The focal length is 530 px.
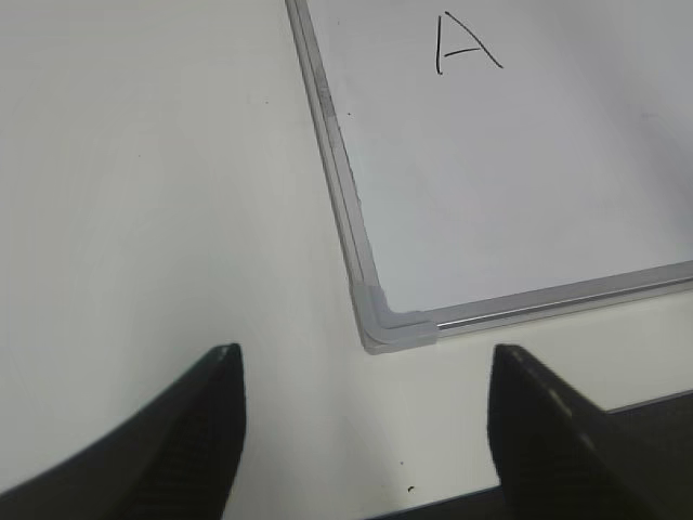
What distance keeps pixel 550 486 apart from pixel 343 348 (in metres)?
0.265

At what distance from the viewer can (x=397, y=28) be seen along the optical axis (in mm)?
512

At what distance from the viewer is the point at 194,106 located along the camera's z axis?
1.541 feet

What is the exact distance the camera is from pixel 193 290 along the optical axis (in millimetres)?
373

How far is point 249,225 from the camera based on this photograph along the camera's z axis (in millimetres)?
401

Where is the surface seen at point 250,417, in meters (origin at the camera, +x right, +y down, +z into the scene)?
(-0.059, 0.107, 0.326)

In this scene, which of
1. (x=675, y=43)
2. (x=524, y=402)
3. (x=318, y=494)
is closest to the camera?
(x=524, y=402)

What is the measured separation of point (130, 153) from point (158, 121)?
3.9 centimetres

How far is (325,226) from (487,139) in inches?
6.08

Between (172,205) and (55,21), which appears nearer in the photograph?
(172,205)

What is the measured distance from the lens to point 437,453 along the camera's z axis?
0.312m

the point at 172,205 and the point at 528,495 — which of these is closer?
the point at 528,495

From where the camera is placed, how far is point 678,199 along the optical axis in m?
0.399

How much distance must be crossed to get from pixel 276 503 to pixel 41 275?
0.758 ft

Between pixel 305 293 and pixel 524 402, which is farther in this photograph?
pixel 305 293

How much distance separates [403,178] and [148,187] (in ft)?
0.660

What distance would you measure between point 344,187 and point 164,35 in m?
0.261

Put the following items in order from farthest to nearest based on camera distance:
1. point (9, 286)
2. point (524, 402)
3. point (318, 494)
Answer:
point (9, 286) → point (318, 494) → point (524, 402)

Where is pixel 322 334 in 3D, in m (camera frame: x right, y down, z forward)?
(-0.016, 0.061, 0.353)

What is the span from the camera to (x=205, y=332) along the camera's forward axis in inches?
14.04

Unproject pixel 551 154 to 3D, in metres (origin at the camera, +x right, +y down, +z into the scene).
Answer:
(0.163, -0.070, 0.425)

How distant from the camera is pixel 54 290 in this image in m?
0.376

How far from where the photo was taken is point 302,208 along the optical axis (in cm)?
40.8
